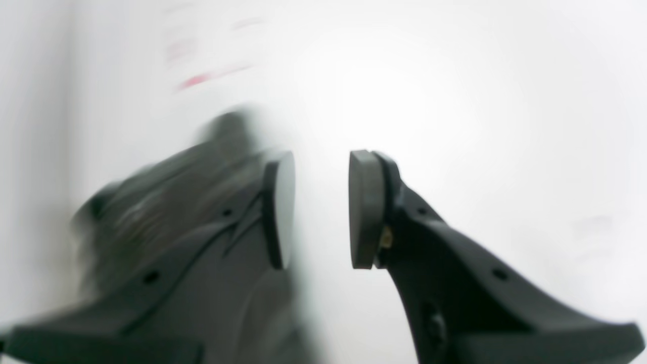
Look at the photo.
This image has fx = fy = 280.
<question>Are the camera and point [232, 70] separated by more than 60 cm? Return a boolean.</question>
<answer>false</answer>
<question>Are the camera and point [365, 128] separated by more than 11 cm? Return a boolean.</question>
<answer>true</answer>
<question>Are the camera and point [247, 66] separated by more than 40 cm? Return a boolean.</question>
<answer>false</answer>
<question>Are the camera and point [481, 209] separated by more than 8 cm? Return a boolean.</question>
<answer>true</answer>
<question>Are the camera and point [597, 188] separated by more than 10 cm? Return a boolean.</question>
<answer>true</answer>
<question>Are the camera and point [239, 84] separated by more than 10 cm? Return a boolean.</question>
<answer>true</answer>
